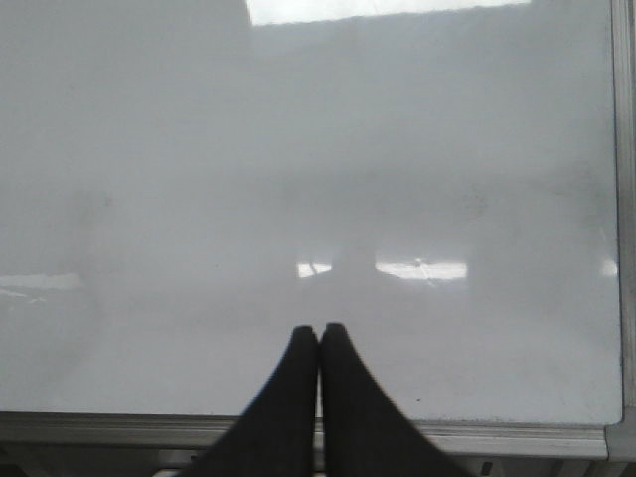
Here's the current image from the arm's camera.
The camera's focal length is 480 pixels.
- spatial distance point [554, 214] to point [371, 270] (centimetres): 11
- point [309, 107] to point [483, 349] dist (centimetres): 18
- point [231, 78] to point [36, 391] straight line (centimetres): 23
